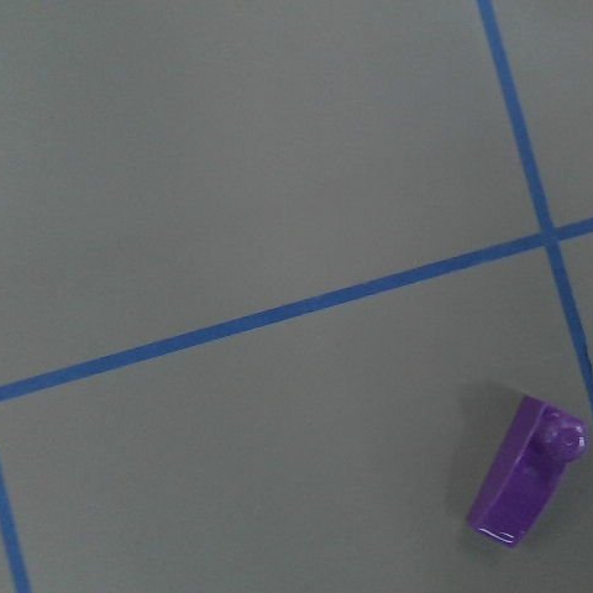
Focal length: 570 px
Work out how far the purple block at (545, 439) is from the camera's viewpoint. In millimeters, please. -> 344 millimeters.
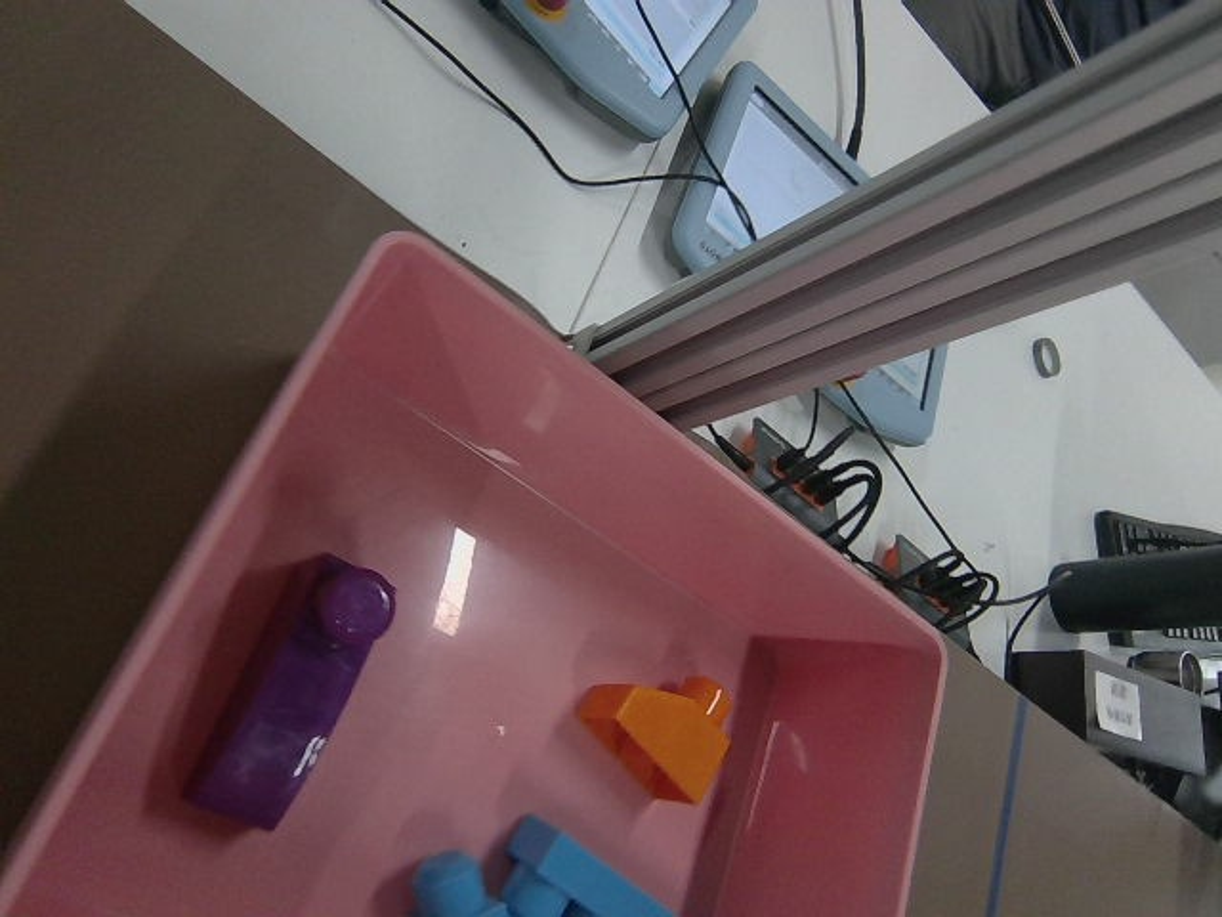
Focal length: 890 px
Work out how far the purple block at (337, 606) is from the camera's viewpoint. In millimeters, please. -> 303 millimeters.
